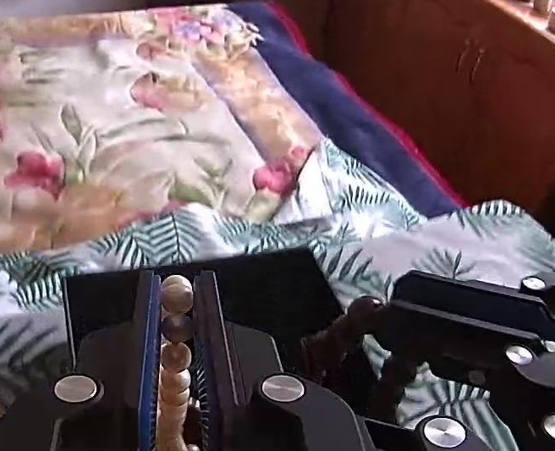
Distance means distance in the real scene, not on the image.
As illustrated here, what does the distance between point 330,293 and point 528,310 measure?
0.118 m

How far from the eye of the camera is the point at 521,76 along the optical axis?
1.254m

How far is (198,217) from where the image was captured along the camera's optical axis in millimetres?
701

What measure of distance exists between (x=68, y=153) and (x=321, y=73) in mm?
642

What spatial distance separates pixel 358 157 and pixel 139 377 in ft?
3.029

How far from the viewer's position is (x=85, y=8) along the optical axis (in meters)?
1.797

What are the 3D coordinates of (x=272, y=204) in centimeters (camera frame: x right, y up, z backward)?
(-0.8, 3.2, -80.2)

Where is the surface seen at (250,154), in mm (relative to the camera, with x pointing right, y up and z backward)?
(-45, 122, -894)

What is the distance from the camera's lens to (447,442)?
2.90 inches

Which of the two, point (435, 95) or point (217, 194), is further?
point (435, 95)

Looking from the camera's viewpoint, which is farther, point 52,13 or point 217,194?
point 52,13

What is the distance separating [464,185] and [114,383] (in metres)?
1.561

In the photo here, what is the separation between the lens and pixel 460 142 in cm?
149.2

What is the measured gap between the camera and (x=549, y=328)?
5.92 inches

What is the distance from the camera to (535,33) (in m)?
1.181

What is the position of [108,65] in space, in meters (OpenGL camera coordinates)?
(-0.352, 0.337, -1.020)

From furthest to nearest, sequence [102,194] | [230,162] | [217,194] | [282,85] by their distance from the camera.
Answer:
[282,85] > [230,162] > [217,194] > [102,194]

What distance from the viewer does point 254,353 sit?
0.318 feet

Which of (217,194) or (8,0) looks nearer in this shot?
(217,194)

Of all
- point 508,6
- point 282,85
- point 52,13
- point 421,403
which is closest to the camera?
point 421,403

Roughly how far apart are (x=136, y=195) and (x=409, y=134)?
113.4 cm

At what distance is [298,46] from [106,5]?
0.996 m

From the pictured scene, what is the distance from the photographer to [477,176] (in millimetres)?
1469
